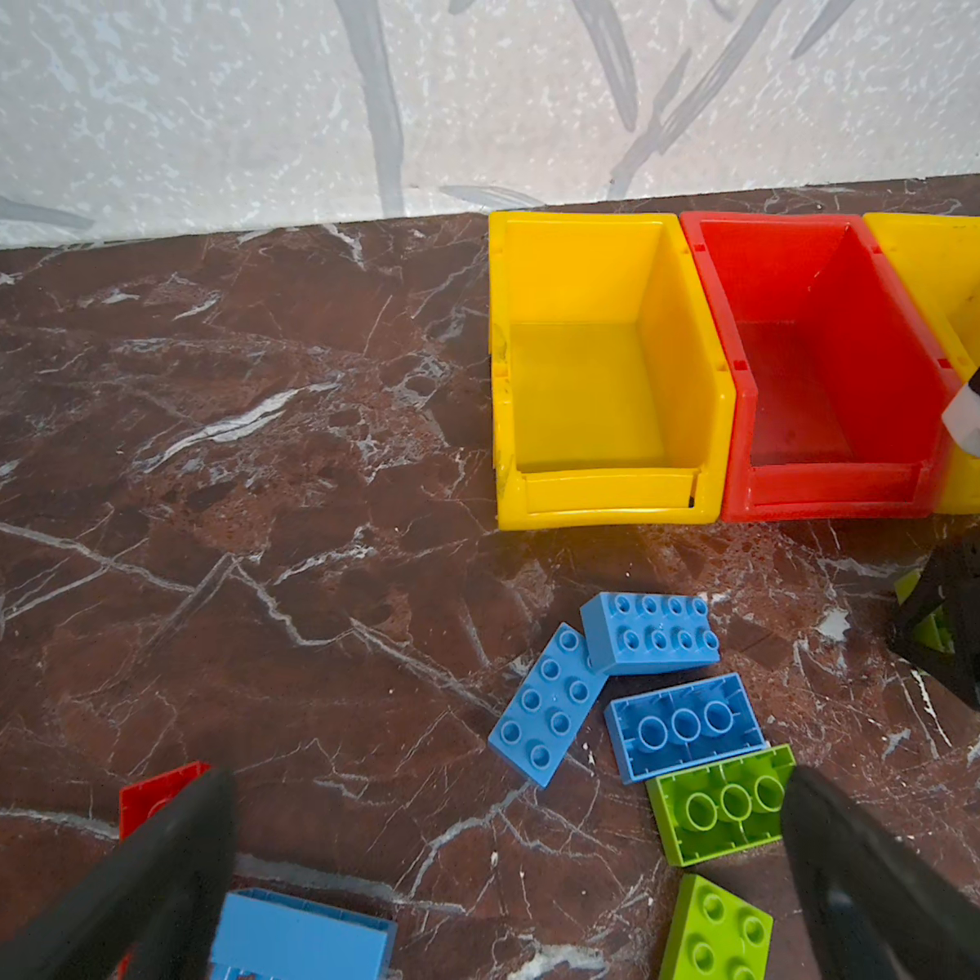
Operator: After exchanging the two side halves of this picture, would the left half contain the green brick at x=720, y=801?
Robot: yes
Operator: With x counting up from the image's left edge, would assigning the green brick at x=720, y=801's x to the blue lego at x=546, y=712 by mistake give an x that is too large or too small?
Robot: too large
